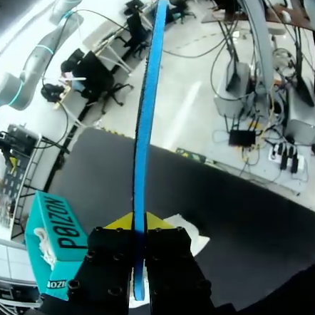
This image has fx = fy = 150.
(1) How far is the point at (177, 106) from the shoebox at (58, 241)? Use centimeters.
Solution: Straight-line distance, the point at (177, 106) to the shoebox at (58, 241): 151.6 centimeters.
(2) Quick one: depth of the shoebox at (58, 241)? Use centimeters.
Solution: From where the picture was taken, the shoebox at (58, 241) is about 32.0 centimeters away.
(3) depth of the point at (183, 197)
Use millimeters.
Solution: The z-distance from the camera to the point at (183, 197) is 336 millimeters.
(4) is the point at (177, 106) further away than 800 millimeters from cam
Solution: Yes
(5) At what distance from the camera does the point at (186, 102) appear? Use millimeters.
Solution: The camera sees the point at (186, 102) at a depth of 1471 millimeters.
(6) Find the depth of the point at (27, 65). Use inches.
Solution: Along the camera's viewing axis, the point at (27, 65) is 11.4 inches out.
